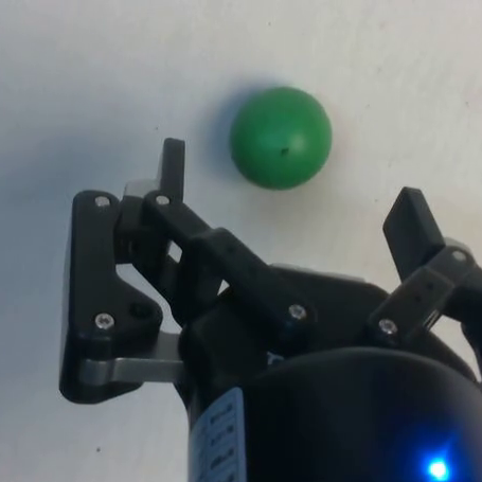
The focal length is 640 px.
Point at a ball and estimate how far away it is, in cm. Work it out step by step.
Location: (280, 137)
Edge pixels: (230, 137), (332, 137)
Size in the image = 332 - 230 = 102 px
Actual size ~ 4.2 cm
Depth = focal length * actual size / size in the image = 640 * 4.2 / 102 = 26.4 cm
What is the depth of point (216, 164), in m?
0.310
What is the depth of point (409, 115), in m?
0.294
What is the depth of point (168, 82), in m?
0.286
